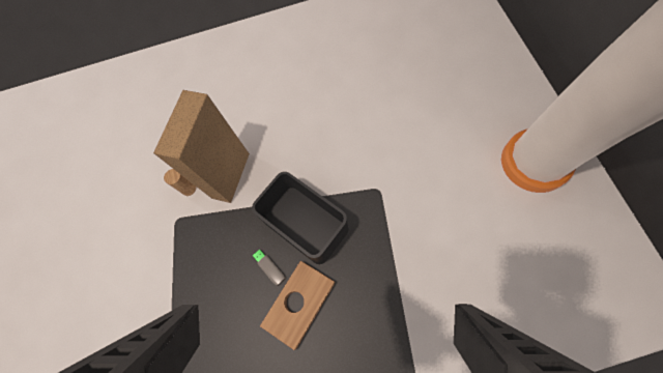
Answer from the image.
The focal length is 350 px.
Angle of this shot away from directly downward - 21 deg
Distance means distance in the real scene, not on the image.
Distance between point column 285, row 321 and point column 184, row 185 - 23 centimeters
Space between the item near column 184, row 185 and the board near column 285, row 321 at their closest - 19 centimeters
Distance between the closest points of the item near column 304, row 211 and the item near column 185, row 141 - 5 centimeters
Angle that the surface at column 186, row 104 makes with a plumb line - 90 deg
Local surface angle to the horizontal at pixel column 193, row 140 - 89 deg
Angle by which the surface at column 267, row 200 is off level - 90 deg
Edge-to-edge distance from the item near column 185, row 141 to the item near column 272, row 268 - 8 centimeters
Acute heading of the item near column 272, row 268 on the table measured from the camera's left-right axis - 47 deg
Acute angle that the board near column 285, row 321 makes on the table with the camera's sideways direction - 59 deg
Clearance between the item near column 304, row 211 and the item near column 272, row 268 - 3 centimeters
